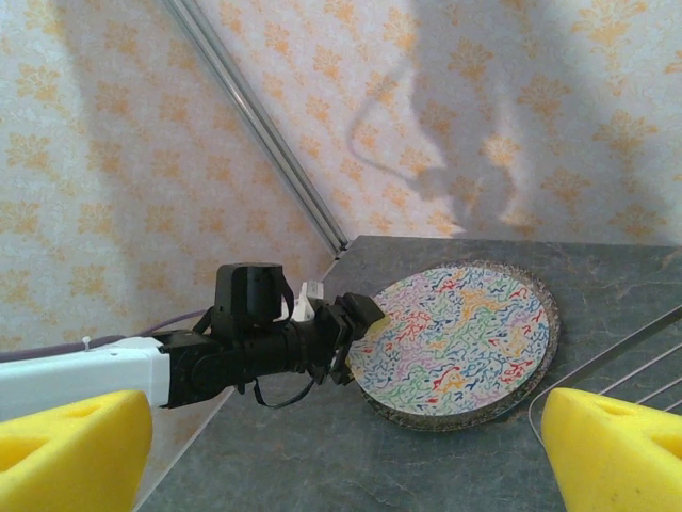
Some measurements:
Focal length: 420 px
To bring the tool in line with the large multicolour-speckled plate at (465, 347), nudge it right.
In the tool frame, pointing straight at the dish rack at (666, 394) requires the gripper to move down.
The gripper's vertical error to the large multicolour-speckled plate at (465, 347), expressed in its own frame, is 25 centimeters down.
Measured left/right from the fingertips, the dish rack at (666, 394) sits 30 centimeters to the right.
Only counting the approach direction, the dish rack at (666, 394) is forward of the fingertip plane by 22 centimeters.
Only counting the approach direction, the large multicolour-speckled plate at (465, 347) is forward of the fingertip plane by 34 centimeters.
